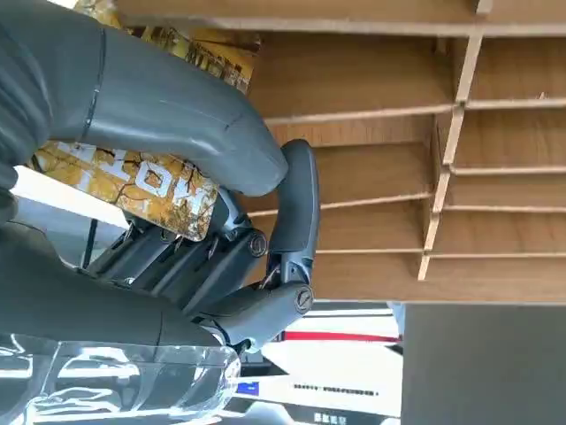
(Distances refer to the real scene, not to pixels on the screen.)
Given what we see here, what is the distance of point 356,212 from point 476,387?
0.519 ft

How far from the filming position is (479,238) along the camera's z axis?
7.66 inches

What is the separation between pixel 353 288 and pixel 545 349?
0.446ft

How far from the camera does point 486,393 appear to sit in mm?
251

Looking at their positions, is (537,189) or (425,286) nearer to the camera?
(537,189)

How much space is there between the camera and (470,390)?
0.839ft

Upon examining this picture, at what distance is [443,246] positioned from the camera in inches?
7.78

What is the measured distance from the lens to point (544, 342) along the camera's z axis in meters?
0.248

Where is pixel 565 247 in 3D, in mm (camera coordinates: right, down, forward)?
(136, 17, 182)

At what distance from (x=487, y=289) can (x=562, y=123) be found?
0.335 feet

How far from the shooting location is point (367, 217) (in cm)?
20.1

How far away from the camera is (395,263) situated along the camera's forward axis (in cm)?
22.9

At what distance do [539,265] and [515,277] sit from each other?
1.4cm

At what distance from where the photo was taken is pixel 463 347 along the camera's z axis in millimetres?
268

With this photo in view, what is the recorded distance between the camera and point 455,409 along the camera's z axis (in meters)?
0.256

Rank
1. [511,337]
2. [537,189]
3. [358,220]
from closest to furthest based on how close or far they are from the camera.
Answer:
[537,189] → [358,220] → [511,337]

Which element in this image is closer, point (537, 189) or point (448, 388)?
point (537, 189)

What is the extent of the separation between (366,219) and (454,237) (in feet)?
0.151

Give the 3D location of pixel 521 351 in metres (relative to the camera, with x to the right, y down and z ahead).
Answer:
(0.159, 0.093, 0.252)

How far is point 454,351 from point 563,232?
12.5cm

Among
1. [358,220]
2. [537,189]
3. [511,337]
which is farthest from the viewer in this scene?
[511,337]

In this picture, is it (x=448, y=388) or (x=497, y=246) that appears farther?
(x=448, y=388)

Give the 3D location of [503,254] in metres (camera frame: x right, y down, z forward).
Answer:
(0.110, 0.021, 0.189)
